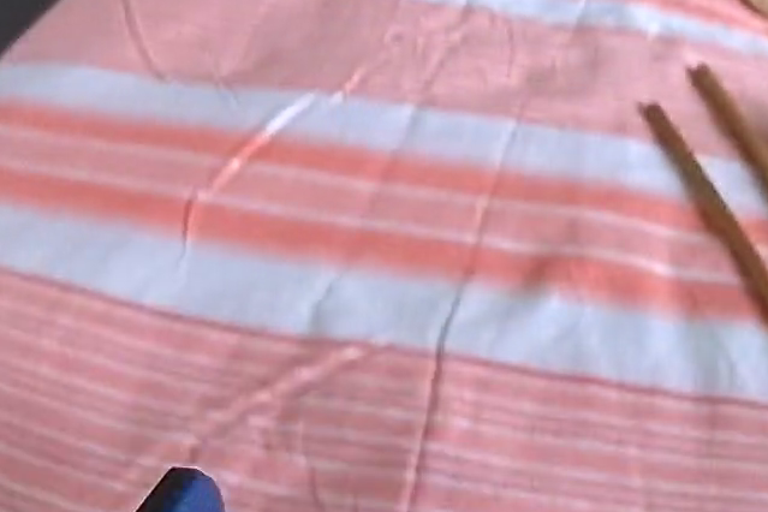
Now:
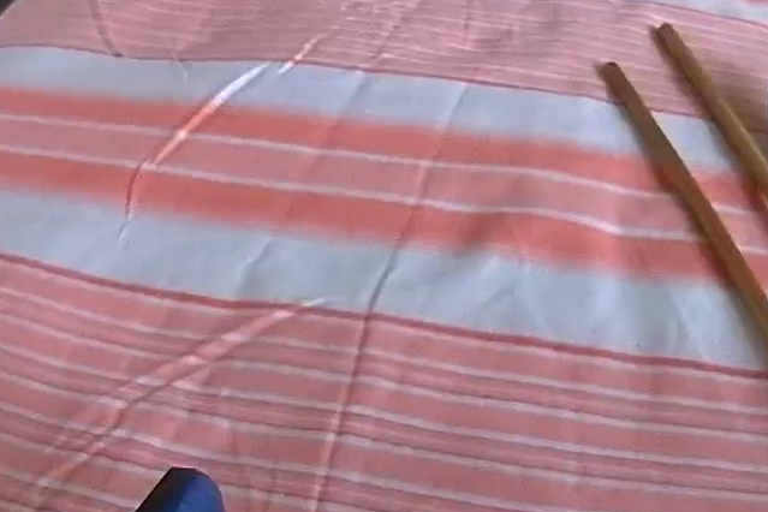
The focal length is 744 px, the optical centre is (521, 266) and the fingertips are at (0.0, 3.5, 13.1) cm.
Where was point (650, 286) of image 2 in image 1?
[702, 327]
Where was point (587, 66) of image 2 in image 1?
[629, 106]
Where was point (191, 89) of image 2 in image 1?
[241, 117]
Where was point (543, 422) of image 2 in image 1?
[611, 459]
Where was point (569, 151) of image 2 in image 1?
[619, 192]
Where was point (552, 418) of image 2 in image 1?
[618, 455]
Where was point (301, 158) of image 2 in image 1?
[359, 193]
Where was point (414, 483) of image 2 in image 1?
out of view
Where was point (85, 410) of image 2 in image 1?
[155, 445]
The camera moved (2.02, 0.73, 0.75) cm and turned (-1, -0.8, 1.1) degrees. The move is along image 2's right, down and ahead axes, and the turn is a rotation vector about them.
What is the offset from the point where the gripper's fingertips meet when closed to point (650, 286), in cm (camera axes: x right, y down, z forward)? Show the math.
Same point in image 1: (702, 327)
Lens distortion: small
With the camera's turn undone = (702, 327) rotated by (1, 0.8, -1.1) degrees = (714, 311)
Disparity in x = 714 - 650 = 64 px
Pixels from centre = 714 - 521 = 193 px
Depth = (focal length × move right - pixels from centre × move ahead) / disparity = (744 × 2.02 - 193 × 0.75) / 64 = (1502.88 - 144.75) / 64 = 1358.13 / 64 = 21.2 cm
Right of the camera = (x - centre x) × depth / focal length = (650 - 521) × 21.2 / 744 = 3.7 cm
Down from the camera = (y - centre y) × depth / focal length = (286 - 266) × 21.2 / 744 = 0.6 cm
Offset = (right, down, depth) - fingertips = (3.7, 0.6, 21.2) - (0.0, 3.5, 13.1) = (3.7, -2.9, 8.1) cm
Would the fingertips close on that exact spot? no
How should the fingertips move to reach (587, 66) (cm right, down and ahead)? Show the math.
Same point in image 1: (629, 106)
Lens distortion: small
With the camera's turn undone = (629, 106) rotated by (1, 0.8, -1.1) degrees = (637, 90)
Disparity in x = 637 - 587 = 50 px
Pixels from centre = 637 - 521 = 116 px
Depth = (focal length × move right - pixels from centre × move ahead) / disparity = (744 × 2.02 - 116 × 0.75) / 50 = (1502.88 - 87) / 50 = 1415.88 / 50 = 28.3 cm
Right of the camera ≈ 2.5 cm
Down from the camera ≈ -7.8 cm
Offset = (right, down, depth) - fingertips = (2.5, -7.8, 28.3) - (0.0, 3.5, 13.1) = (2.5, -11.3, 15.2) cm
Would the fingertips close on that exact spot? no
